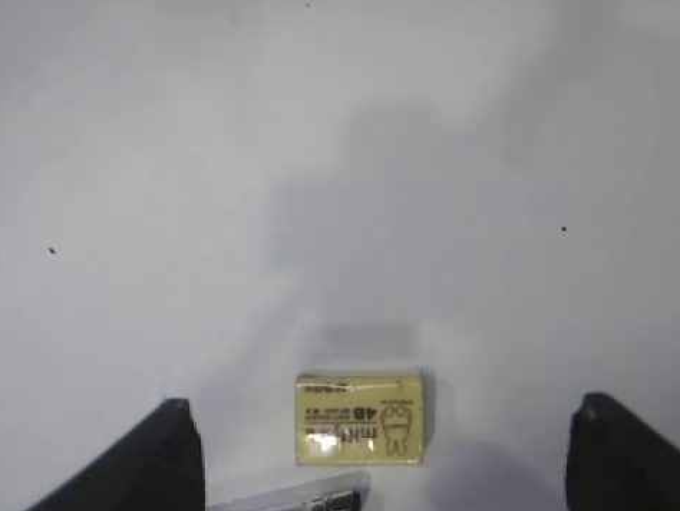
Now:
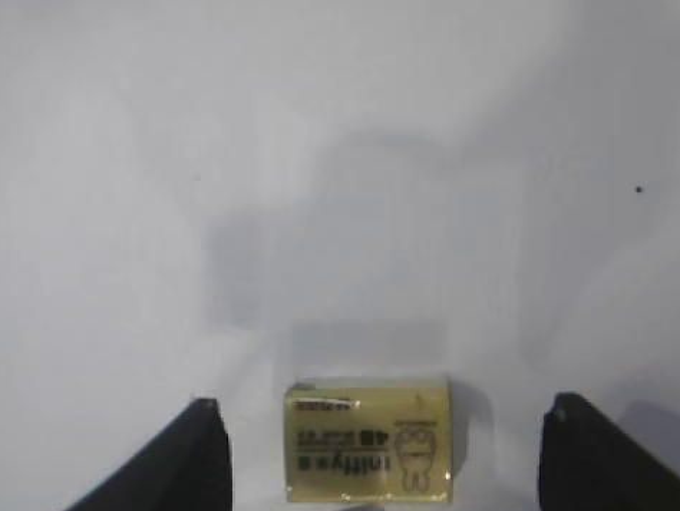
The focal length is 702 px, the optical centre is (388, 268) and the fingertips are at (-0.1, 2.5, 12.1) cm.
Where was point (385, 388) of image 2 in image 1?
[374, 376]
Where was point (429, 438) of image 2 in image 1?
[407, 413]
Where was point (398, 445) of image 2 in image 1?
[382, 419]
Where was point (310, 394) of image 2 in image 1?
[315, 380]
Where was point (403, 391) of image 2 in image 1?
[388, 378]
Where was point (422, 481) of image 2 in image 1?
[401, 447]
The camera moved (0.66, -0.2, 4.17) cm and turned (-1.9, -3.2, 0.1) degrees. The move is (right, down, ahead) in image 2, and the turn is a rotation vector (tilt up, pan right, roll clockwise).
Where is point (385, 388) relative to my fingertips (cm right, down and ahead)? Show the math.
Match in image 1: (374, 376)
Lens distortion: small
Corrected for the turn = (374, 376) rotated by (1.9, 3.2, -0.1) degrees = (413, 352)
Shift in y = 352 - 388 = -36 px
Pixels from centre = 352 - 268 = 84 px
Depth = (focal length * move down - pixels from centre * move ahead) / shift = (702 * (-0.2) - 84 * 4.17) / (-36) = (-140.4 - 350.28) / (-36) = -490.68 / (-36) = 13.6 cm
Right of the camera = (x - centre x) * depth / focal length = (385 - 388) * 13.6 / 702 = -0.1 cm
Down from the camera = (y - centre y) * depth / focal length = (388 - 268) * 13.6 / 702 = 2.3 cm
From the fingertips = (right, down, depth) - fingertips = (-0.1, 2.3, 13.6) - (-0.1, 2.5, 12.1) = (0.0, -0.2, 1.5) cm
Would closing now pinch that exact spot? maybe
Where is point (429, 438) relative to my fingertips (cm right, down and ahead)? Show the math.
Match in image 1: (407, 413)
Lens distortion: small
Corrected for the turn = (407, 413) rotated by (1.9, 3.2, -0.1) degrees = (446, 389)
Shift in y = 389 - 438 = -49 px
Pixels from centre = 389 - 268 = 121 px
Depth = (focal length * move down - pixels from centre * move ahead) / shift = (702 * (-0.2) - 121 * 4.17) / (-49) = (-140.4 - 504.57) / (-49) = -644.97 / (-49) = 13.2 cm
Right of the camera = (x - centre x) * depth / focal length = (429 - 388) * 13.2 / 702 = 0.8 cm
Down from the camera = (y - centre y) * depth / focal length = (438 - 268) * 13.2 / 702 = 3.2 cm
From the fingertips = (right, down, depth) - fingertips = (0.8, 3.2, 13.2) - (-0.1, 2.5, 12.1) = (0.9, 0.7, 1.1) cm
Would closing now pinch that exact spot? maybe
